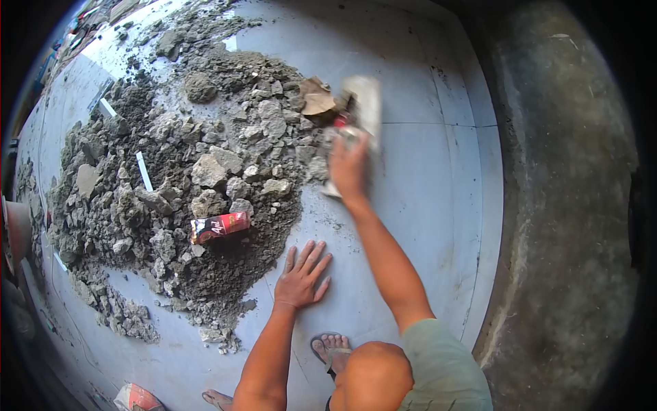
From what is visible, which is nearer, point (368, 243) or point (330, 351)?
point (368, 243)

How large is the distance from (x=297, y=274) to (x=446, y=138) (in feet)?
1.914

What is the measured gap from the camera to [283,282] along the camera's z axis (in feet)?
1.493

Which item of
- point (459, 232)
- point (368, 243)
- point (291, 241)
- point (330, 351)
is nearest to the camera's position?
point (368, 243)

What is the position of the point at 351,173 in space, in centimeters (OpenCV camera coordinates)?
(4.8, -8.1, 34.9)

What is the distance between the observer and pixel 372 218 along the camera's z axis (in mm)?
350

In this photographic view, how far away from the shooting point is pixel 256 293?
1.523 ft

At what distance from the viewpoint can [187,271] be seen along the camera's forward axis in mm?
363

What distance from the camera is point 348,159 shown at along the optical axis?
353 millimetres

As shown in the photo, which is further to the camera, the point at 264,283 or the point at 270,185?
the point at 264,283

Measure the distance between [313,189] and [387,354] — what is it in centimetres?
34.8

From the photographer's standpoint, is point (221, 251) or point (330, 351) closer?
point (221, 251)

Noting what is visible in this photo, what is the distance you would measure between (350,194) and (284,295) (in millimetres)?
273

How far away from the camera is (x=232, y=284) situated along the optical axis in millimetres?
424

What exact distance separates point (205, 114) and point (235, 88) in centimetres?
8.3

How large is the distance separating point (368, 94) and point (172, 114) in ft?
1.410

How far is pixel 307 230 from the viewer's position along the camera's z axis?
1.538 feet

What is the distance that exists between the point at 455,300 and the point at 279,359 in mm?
775

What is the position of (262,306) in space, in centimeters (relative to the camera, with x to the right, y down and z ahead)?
(-15.1, 20.9, 47.4)

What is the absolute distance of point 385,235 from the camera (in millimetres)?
349

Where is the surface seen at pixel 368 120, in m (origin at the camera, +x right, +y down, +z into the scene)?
(0.096, -0.213, 0.406)

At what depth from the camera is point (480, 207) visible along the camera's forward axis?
649 millimetres

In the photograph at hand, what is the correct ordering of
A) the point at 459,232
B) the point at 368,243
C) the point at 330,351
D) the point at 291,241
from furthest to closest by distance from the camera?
the point at 459,232 > the point at 330,351 > the point at 291,241 > the point at 368,243
